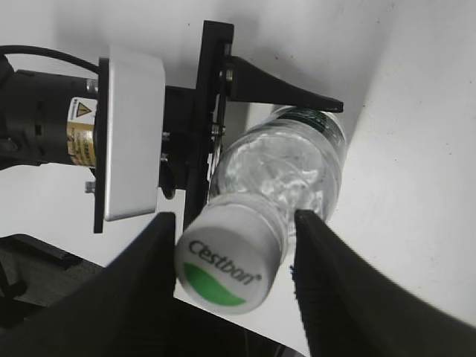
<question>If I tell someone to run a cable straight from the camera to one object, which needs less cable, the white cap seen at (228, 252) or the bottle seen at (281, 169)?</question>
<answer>the white cap</answer>
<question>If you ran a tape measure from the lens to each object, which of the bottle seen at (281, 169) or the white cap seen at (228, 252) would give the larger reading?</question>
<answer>the bottle</answer>
